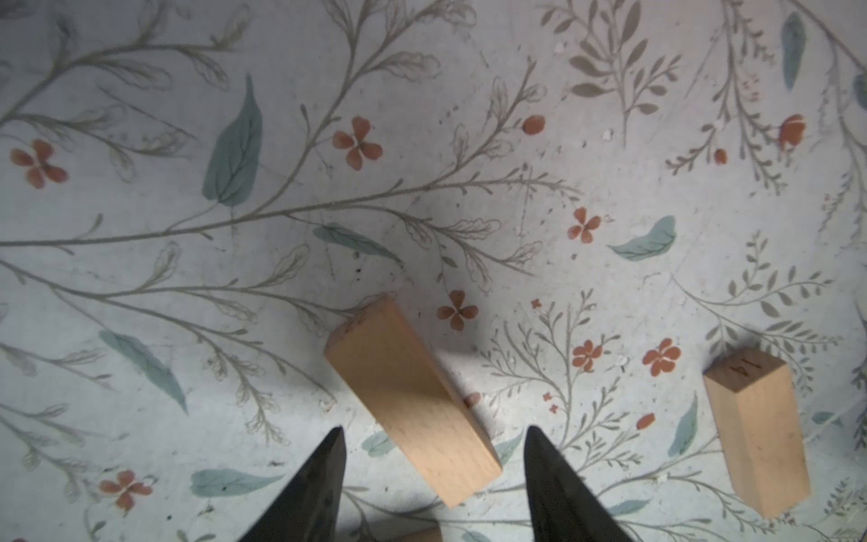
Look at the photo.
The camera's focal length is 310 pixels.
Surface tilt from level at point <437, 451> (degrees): 1 deg
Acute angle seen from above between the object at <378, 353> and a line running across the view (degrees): 57 deg
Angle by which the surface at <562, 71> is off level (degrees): 0 deg
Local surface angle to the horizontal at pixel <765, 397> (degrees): 1 deg
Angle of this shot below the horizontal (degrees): 74 deg
